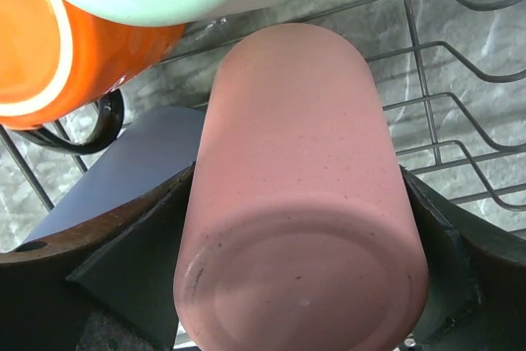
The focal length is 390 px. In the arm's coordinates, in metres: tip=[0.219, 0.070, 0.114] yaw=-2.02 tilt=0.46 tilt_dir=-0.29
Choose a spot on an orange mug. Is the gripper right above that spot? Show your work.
Orange mug: at (58, 58)
Where the gripper would land: (297, 178)
Gap right in the picture ≈ -0.079 m
Gap up in the picture ≈ 0.047 m
Picture right, in the arm's axes = (cos(yaw), sin(yaw)) = (cos(-2.02), sin(-2.02)) = (-0.434, -0.901)
Picture up, in the arm's axes = (-sin(yaw), cos(yaw)) = (0.901, -0.434)
Move = gap right × picture right + gap up × picture up = -0.079 × (-0.434, -0.901) + 0.047 × (0.901, -0.434) = (0.077, 0.051) m
New position = tip + move = (0.219, 0.070) + (0.077, 0.051) = (0.296, 0.121) m
Length of the move = √(0.077² + 0.051²) = 0.092 m
Lined up (within 0.02 m)? 0.092 ≥ 0.02, so no
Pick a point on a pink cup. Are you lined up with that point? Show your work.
Pink cup: at (302, 265)
Where the gripper would land: (297, 178)
Gap right in the picture ≈ 0.009 m
Gap up in the picture ≈ 0.014 m, ignoring height (the point only appears below the landing spot because of the viewpoint)
Picture right, in the arm's axes = (cos(yaw), sin(yaw)) = (cos(-2.02), sin(-2.02)) = (-0.434, -0.901)
Picture up, in the arm's axes = (-sin(yaw), cos(yaw)) = (0.901, -0.434)
Move = gap right × picture right + gap up × picture up = 0.009 × (-0.434, -0.901) + 0.014 × (0.901, -0.434) = (0.009, -0.014) m
New position = tip + move = (0.219, 0.070) + (0.009, -0.014) = (0.228, 0.056) m
Length of the move = √(0.009² + (-0.014)²) = 0.017 m
Lined up (within 0.02 m)? 0.017 < 0.02, so yes
